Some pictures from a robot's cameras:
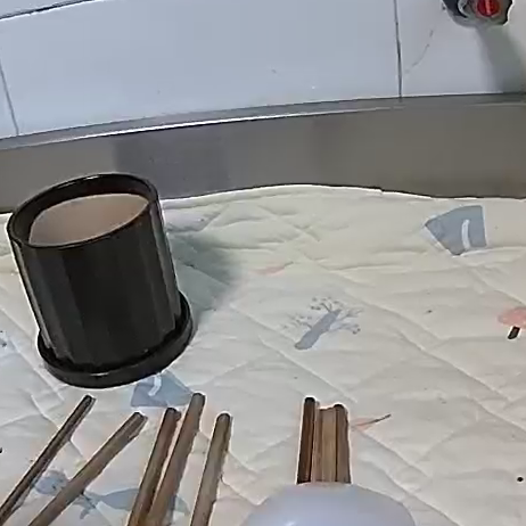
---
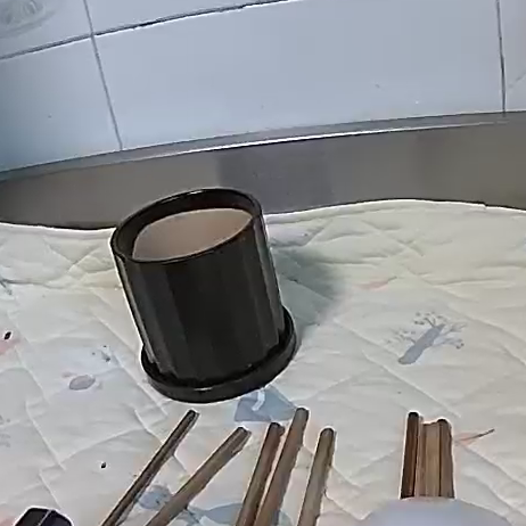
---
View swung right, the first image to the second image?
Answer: No.
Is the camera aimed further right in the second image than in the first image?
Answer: No.
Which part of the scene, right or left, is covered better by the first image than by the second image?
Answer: Right.
